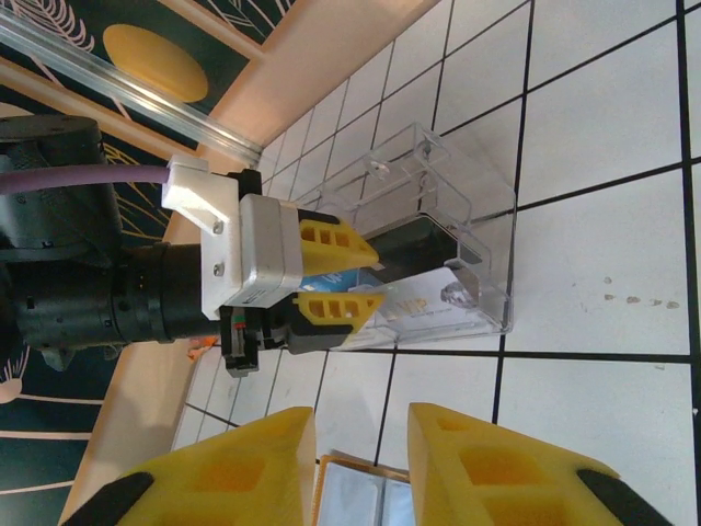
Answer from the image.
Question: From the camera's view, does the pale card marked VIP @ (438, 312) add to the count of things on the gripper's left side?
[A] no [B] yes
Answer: A

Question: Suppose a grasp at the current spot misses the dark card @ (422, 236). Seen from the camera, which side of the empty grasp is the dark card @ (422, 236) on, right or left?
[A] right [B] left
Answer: A

